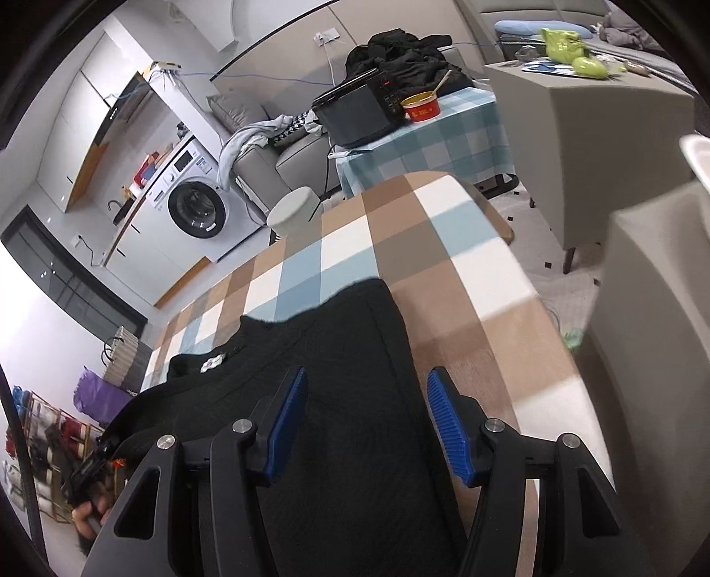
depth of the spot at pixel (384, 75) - 61 cm
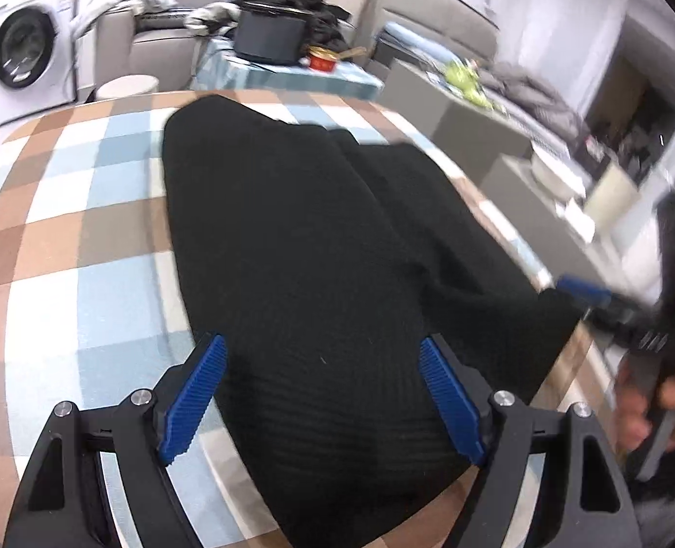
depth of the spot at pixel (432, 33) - 212 cm
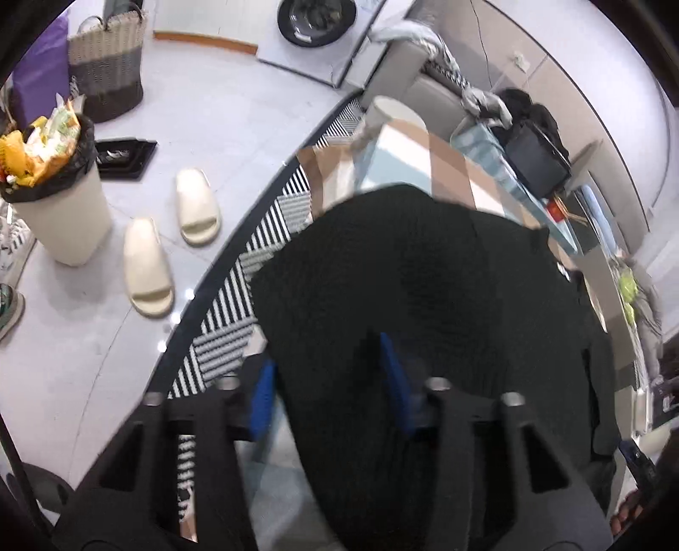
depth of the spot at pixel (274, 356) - 11 cm
